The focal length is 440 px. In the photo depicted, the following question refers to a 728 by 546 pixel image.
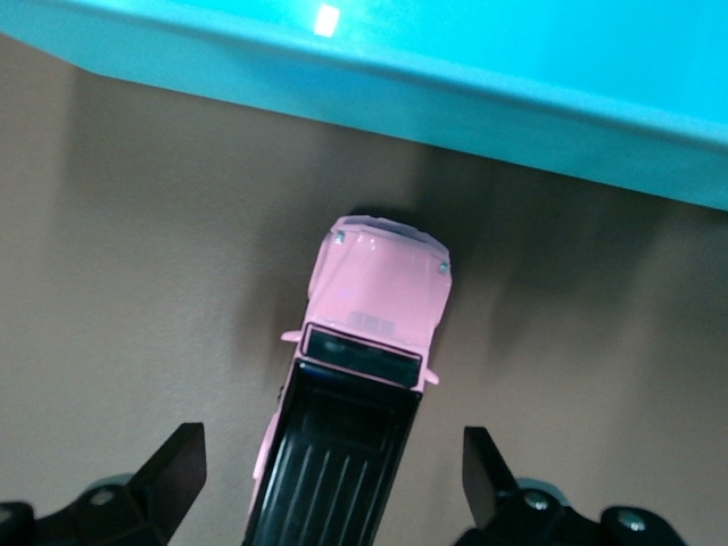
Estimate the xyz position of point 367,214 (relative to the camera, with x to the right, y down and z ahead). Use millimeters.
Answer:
(1, -25, 186)

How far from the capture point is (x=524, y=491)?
0.108 metres

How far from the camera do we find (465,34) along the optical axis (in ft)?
0.583

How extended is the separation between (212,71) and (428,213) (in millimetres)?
99

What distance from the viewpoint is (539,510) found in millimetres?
100

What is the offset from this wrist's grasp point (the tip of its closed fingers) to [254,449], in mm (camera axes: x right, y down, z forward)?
(-39, 18, 31)

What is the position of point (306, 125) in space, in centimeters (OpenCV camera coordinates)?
(-2.5, -6.1, 18.1)

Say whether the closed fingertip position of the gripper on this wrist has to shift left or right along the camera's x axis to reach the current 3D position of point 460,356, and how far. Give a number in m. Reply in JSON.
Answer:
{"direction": "right", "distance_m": 0.052}

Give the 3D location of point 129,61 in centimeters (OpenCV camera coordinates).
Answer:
(-7.4, -6.6, 13.6)

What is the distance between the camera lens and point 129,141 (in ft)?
0.592

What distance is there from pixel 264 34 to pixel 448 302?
0.131 meters

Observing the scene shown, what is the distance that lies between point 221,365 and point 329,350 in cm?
6.8

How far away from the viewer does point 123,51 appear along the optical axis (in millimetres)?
122

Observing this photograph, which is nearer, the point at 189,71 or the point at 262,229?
the point at 189,71

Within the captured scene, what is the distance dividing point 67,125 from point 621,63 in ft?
0.754

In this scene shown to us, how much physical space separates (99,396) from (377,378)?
130 mm

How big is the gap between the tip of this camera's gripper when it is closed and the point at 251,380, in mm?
50

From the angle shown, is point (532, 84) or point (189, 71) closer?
point (532, 84)

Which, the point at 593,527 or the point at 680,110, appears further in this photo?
the point at 680,110

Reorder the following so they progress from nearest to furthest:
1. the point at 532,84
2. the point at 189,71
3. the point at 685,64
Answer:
the point at 532,84, the point at 189,71, the point at 685,64

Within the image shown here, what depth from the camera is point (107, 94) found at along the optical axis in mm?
178

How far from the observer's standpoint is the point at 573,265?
0.621 feet

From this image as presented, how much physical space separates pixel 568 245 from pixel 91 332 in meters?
0.208

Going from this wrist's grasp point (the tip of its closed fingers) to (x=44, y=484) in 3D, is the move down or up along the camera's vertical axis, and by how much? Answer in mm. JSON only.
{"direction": "down", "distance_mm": 33}

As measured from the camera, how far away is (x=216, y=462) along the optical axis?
0.195m

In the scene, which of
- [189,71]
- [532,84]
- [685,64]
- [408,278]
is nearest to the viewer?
[532,84]

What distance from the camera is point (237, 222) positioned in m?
0.185
